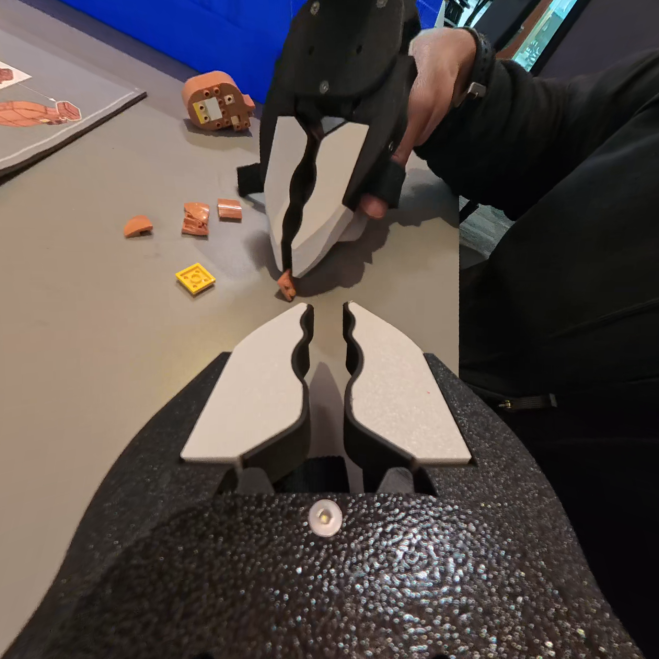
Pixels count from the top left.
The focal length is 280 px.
How far away from the viewer does the spot at column 645, row 453 sit in millimeters?
139
How far off is the spot at column 379, row 3 from the spot at column 38, row 477 in millimeters?
260
Distance of the spot at column 287, row 133 relative to the spot at column 645, row 453 in millimeters?
261
Estimate depth: the spot at column 519, row 239. [millimeters]
250
